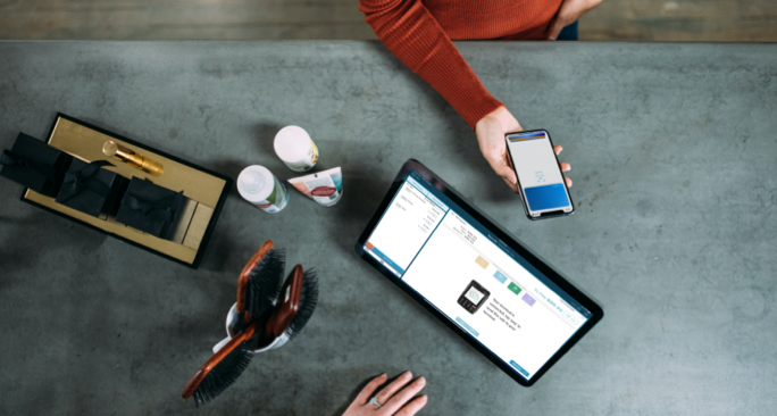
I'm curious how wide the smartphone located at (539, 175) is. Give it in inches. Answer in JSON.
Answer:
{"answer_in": 2.8}
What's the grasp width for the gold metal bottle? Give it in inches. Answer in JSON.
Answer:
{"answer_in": 0.9}
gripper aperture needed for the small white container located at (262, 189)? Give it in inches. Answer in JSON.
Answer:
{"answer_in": 2.1}
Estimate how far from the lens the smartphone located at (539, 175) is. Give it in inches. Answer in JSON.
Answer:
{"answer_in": 28.1}
